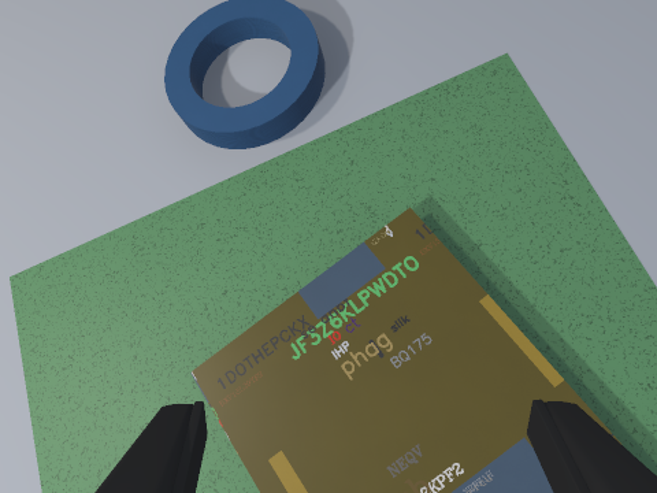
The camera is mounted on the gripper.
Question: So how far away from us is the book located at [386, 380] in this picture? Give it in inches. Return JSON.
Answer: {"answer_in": 13.6}

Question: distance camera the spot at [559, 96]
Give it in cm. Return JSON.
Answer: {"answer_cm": 39.8}

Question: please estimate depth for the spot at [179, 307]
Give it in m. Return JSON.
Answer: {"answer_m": 0.401}

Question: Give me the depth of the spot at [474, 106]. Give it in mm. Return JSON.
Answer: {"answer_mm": 407}

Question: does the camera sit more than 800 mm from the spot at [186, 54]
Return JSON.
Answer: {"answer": false}

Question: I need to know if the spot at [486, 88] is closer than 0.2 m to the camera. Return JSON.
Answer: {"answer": false}

